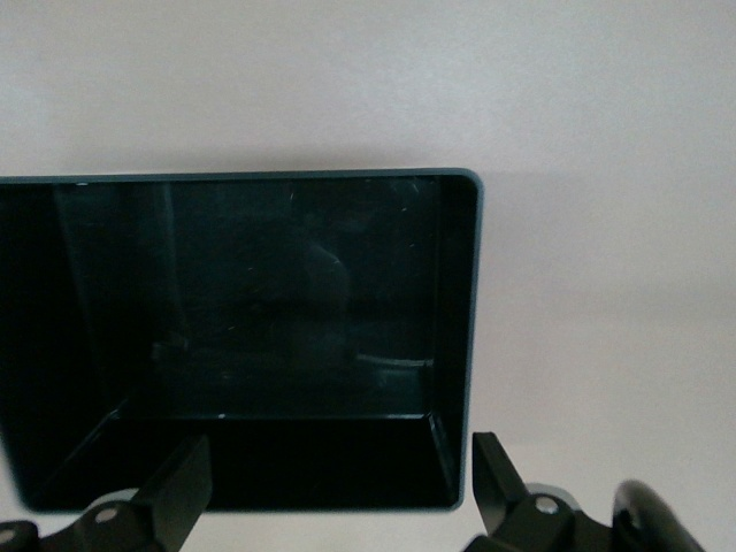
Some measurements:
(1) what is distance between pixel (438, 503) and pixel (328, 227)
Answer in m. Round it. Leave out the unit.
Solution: 0.23
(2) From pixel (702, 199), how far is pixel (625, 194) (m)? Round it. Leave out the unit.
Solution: 0.06
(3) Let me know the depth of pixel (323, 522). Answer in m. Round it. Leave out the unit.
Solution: 0.46
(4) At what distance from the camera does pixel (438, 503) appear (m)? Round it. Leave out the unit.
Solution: 0.33
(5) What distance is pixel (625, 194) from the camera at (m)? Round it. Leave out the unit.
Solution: 0.35
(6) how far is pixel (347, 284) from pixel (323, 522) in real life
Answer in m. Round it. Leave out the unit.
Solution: 0.27
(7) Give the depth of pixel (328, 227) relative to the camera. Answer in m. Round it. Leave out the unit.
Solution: 0.36
